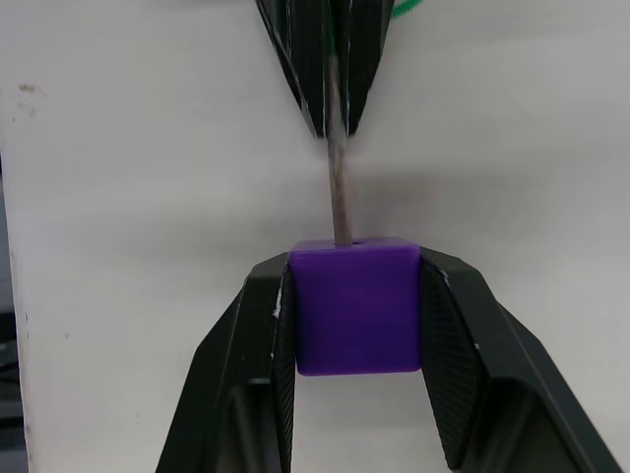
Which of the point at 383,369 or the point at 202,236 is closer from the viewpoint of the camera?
the point at 383,369

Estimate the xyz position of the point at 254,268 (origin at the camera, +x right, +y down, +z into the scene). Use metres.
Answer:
(-0.013, 0.008, 0.083)

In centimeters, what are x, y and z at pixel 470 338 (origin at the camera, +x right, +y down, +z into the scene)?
(2.4, 1.7, 6.0)

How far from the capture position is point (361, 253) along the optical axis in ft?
0.28

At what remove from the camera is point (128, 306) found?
0.352 feet

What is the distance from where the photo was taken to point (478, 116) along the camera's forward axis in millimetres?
107

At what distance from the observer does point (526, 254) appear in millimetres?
107

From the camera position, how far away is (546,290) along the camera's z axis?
0.350 feet

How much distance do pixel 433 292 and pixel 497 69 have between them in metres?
0.07

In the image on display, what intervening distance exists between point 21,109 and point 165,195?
4.9cm

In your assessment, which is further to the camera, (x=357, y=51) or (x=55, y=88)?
(x=55, y=88)

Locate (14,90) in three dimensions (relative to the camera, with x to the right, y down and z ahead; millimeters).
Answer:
(-85, -41, 108)

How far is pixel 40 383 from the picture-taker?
10.7 cm

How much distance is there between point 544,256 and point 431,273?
0.05 meters

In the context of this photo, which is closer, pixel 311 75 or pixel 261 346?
pixel 261 346

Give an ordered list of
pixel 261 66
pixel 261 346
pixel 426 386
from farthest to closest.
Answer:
1. pixel 261 66
2. pixel 426 386
3. pixel 261 346

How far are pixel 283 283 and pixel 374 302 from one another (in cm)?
2.1

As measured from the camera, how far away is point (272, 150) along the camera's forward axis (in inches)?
4.16

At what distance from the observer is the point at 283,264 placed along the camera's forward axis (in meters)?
0.08

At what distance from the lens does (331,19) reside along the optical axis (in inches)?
3.35

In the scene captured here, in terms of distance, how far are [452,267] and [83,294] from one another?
98mm

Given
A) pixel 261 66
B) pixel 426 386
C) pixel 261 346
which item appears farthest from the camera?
pixel 261 66
